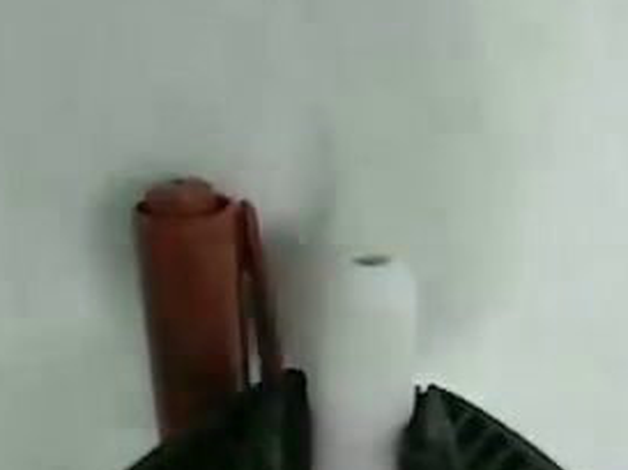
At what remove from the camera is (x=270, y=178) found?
0.434 feet

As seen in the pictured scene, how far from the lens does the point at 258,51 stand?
12.6 cm

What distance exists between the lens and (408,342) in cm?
12.7

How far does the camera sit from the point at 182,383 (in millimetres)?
130

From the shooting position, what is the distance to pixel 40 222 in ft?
0.444

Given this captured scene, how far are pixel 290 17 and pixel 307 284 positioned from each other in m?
0.032

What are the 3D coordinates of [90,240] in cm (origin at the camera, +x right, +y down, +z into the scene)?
(-2.9, 0.1, 13.6)

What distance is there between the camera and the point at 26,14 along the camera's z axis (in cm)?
12.5

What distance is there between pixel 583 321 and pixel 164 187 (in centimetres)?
5.9

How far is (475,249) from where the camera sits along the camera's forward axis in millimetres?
137

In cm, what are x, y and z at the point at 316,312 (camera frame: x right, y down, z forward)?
(0.0, 0.9, 12.6)

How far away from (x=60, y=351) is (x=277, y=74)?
1.92 inches

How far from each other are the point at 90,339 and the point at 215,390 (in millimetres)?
23

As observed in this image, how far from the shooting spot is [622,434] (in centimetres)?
14.9

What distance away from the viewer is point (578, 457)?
15.0 centimetres

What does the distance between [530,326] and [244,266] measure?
41mm

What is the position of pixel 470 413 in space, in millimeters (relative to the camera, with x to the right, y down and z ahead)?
(19, 21, 124)

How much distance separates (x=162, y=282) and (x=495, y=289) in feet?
0.146
